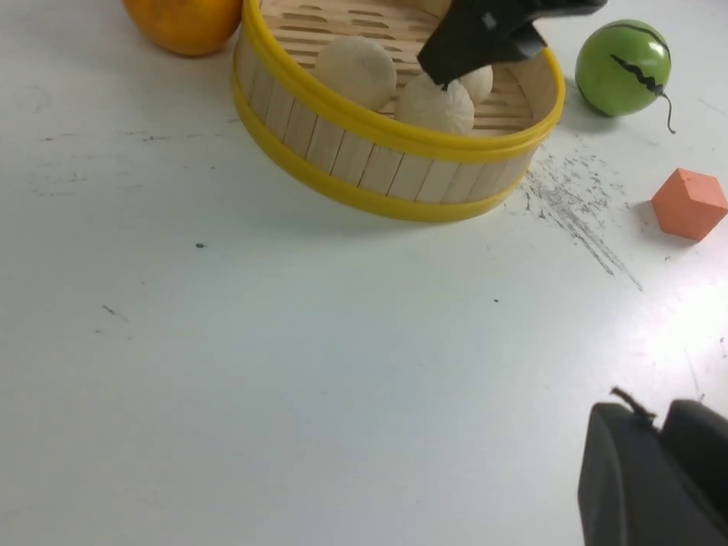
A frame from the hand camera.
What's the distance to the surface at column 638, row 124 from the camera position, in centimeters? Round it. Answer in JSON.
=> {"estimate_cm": 61}
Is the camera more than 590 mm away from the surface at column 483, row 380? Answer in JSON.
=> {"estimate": false}
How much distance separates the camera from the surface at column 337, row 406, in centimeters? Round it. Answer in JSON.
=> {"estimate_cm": 34}
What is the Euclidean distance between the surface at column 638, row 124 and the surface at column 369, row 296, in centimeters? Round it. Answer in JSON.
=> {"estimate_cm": 35}
